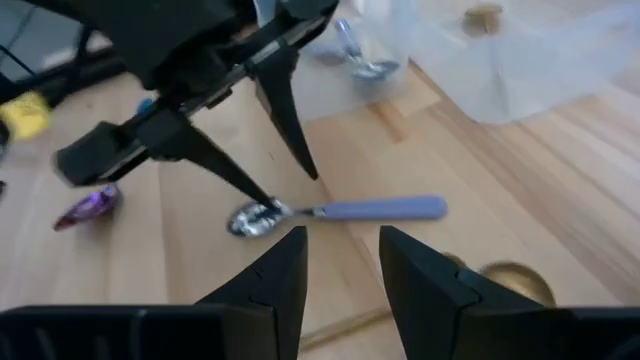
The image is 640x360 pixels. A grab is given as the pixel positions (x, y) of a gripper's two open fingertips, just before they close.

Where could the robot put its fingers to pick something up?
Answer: [[344, 74], [375, 104]]

